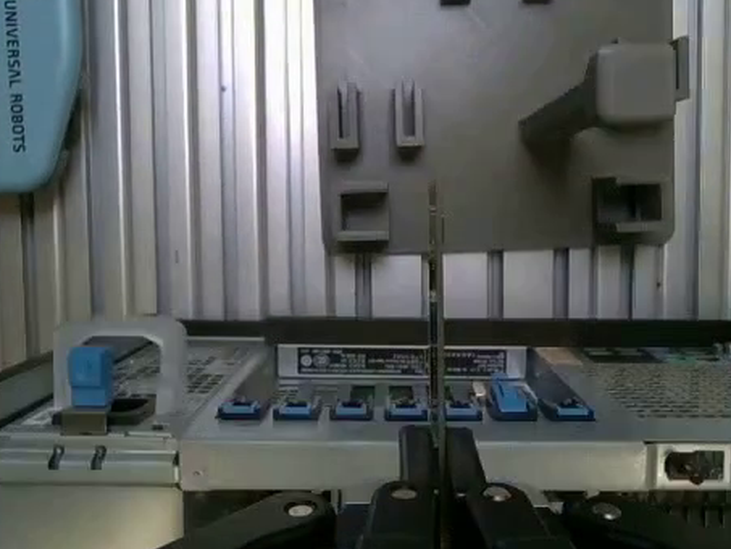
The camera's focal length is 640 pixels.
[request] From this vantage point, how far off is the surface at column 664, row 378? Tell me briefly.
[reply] Its depth is about 0.290 m.
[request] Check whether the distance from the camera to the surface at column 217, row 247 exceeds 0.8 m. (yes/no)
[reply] no
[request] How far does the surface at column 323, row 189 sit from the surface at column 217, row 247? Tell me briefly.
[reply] My estimate is 0.072 m.
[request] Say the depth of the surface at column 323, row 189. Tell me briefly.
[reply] About 0.367 m from the camera.
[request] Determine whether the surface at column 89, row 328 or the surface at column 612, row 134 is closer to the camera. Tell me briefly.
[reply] I'd say the surface at column 89, row 328.
